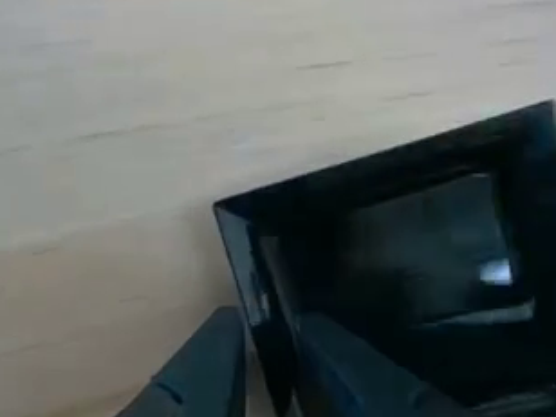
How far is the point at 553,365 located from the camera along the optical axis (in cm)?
11.2

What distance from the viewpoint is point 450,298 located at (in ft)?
0.375

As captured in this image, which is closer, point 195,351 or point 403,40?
point 195,351

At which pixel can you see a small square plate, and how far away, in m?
[435,273], 0.115 m

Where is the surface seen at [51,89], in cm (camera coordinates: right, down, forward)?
(-4.3, -2.3, 10.9)

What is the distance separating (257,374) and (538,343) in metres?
0.054

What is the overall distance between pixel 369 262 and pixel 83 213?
0.181ft

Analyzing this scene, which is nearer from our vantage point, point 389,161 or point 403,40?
point 389,161

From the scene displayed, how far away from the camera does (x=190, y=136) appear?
0.116 m

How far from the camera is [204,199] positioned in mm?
116

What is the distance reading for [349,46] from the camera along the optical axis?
0.425 ft

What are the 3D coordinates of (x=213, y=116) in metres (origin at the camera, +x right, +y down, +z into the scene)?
(-0.013, -0.018, 0.118)

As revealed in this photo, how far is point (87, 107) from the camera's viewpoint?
0.111m

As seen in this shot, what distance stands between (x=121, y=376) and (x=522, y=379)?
0.075 meters

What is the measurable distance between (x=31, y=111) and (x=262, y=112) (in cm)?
4.5

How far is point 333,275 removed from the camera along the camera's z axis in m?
0.112

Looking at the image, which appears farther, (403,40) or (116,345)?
(403,40)

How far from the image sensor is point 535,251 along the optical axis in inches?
4.48
